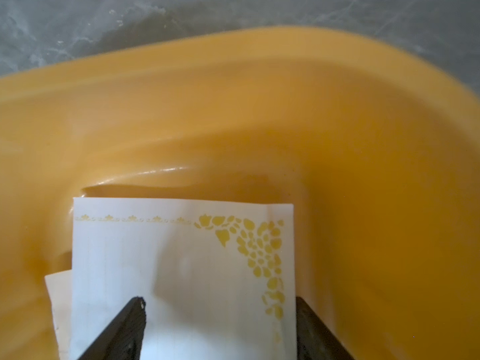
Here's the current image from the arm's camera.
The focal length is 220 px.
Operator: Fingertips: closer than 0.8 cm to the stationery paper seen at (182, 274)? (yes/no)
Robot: No
